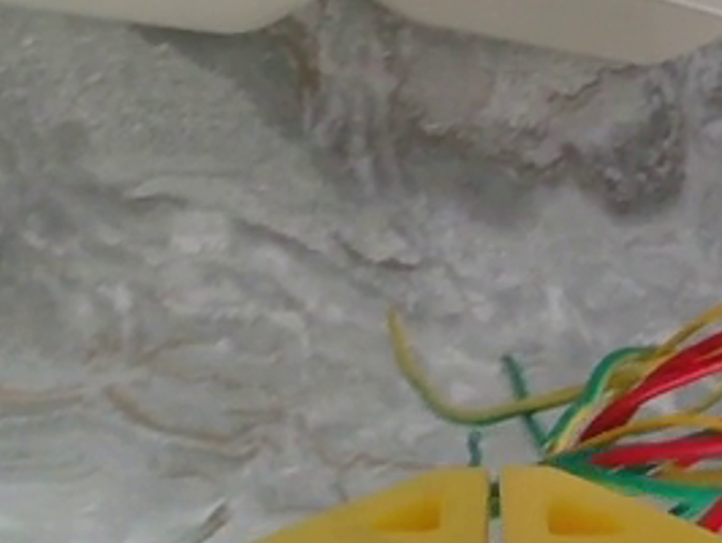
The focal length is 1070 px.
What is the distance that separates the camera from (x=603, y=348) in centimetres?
46.7

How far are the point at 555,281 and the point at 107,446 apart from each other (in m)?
0.216

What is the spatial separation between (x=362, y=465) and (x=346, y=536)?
29.1cm

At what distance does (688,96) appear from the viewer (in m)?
0.578

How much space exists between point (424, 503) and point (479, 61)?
0.401 metres

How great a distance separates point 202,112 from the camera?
36.5 centimetres

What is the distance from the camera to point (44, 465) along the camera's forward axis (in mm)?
302

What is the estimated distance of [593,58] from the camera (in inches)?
20.18

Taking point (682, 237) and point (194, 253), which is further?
point (682, 237)

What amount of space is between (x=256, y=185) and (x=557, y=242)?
0.157 metres

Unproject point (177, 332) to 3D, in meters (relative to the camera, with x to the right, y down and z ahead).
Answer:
(-0.055, 0.018, 0.337)

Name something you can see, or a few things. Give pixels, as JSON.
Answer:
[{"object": "red strand", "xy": [669, 446]}]

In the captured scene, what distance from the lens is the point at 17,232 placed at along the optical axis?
31.3 centimetres

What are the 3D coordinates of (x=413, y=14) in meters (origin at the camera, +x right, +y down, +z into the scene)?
(0.021, -0.105, 0.428)

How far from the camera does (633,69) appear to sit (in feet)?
1.800

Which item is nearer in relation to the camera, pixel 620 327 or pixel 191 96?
pixel 191 96

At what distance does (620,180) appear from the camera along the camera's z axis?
0.511 metres

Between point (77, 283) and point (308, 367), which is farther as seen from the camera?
point (308, 367)
